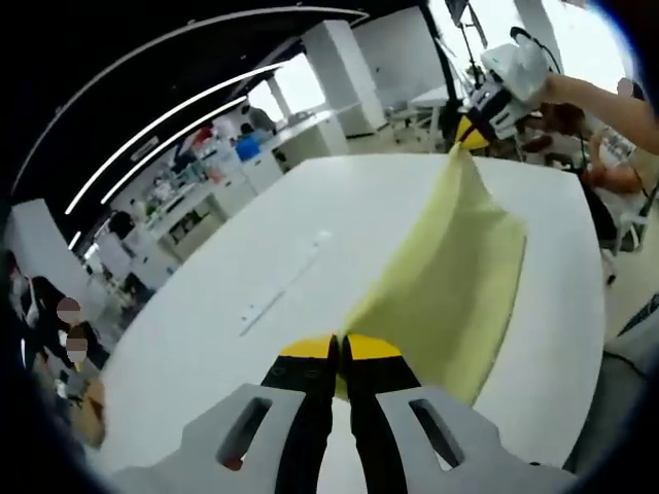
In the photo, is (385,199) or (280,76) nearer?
(385,199)

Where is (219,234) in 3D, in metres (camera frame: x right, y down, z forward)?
(-0.485, -0.038, 0.801)

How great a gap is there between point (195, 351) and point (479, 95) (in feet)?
2.305

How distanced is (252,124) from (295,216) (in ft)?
10.826

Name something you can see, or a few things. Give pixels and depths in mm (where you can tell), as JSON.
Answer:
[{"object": "pale yellow garment", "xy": [443, 278]}, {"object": "white table", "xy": [206, 340], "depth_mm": 388}]

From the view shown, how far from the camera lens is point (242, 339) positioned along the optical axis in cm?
36.1

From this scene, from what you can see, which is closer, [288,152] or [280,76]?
[288,152]

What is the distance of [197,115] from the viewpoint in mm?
4255

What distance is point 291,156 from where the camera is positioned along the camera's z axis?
10.532 ft

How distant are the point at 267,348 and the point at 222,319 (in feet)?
0.543

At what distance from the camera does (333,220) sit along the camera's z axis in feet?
1.785

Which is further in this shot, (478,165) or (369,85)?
(369,85)

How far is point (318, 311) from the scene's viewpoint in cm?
35.5

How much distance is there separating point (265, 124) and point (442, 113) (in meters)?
2.754

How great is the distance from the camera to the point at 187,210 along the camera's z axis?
69.75 inches

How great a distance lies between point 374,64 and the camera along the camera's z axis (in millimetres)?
3285

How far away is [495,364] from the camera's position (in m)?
0.183

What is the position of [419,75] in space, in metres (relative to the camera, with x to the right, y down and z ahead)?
(1.520, -3.148, 2.998)
